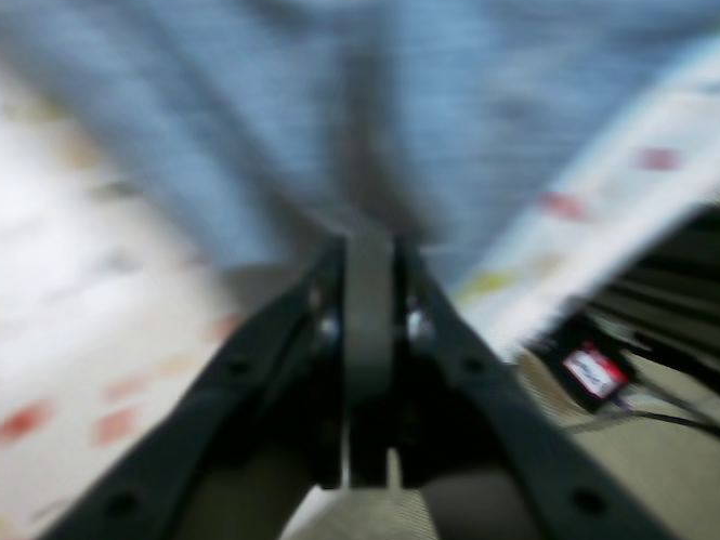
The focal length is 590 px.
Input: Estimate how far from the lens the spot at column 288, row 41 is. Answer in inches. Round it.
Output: 7 inches or so.
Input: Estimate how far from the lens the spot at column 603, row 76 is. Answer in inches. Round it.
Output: 7 inches or so.
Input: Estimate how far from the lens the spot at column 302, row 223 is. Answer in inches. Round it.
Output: 7 inches or so.
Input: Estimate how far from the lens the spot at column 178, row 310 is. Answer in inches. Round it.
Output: 7 inches or so.
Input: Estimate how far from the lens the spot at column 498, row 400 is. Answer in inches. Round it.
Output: 3 inches or so.
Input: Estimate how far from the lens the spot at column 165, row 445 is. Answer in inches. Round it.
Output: 3 inches or so.
